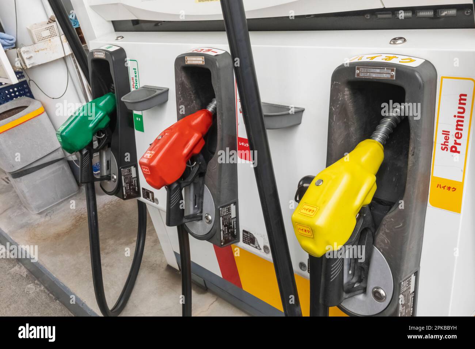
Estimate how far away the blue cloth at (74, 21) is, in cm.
311.3
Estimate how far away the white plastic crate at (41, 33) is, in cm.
302.9
